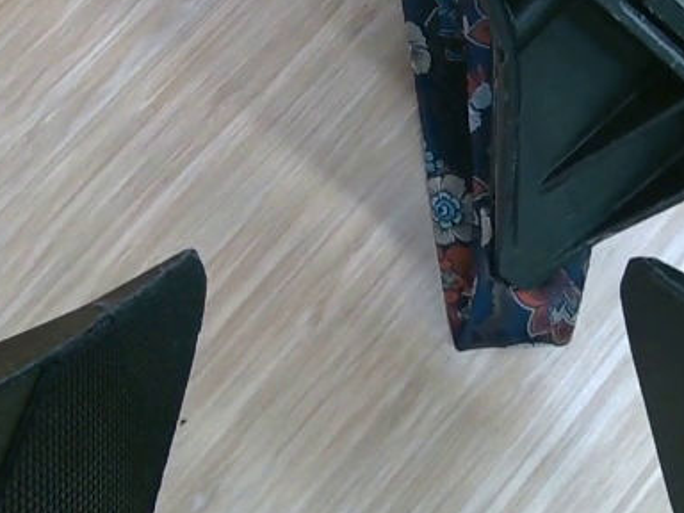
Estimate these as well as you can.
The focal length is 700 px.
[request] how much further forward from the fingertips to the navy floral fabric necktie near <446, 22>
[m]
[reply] around 0.115 m
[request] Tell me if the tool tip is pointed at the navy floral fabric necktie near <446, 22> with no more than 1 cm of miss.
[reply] no
